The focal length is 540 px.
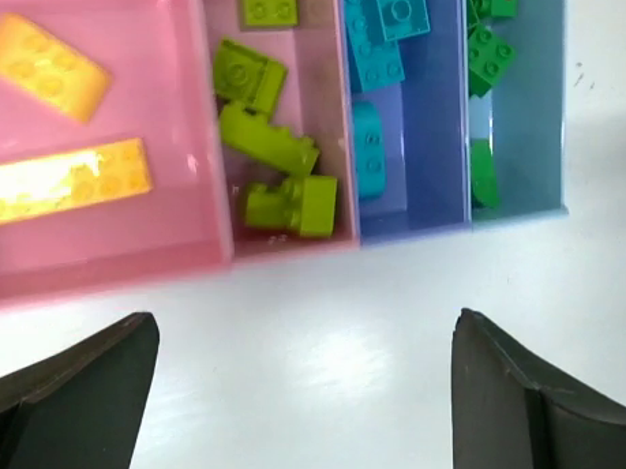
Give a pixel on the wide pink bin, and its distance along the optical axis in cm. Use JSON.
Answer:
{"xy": [67, 270], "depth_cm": 30.5}

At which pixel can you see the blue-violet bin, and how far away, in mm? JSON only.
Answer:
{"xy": [430, 139], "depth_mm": 358}

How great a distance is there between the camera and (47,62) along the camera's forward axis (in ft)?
0.94

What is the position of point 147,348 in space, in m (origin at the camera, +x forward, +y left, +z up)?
(0.133, 0.042, -0.029)

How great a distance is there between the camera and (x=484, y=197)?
37.9 cm

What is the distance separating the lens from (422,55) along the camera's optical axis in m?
0.35

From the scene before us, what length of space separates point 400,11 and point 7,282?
10.95 inches

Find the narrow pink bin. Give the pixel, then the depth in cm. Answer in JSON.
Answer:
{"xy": [321, 139], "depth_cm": 33.4}

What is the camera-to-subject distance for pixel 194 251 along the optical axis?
1.047ft

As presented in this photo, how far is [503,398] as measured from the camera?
92mm

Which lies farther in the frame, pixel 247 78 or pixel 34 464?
pixel 247 78

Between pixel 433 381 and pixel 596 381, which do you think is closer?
pixel 433 381

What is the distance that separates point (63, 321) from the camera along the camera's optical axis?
32.7cm

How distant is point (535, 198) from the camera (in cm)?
38.0

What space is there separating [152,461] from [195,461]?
3.0cm

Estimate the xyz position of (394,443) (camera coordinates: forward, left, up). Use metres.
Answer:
(0.421, -0.066, -0.168)

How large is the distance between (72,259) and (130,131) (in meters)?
0.09

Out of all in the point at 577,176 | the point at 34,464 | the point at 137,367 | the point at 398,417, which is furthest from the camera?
the point at 577,176

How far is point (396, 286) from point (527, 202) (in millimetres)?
111

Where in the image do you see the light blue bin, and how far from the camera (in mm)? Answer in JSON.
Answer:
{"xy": [540, 100], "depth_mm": 363}

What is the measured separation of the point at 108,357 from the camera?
0.348 feet
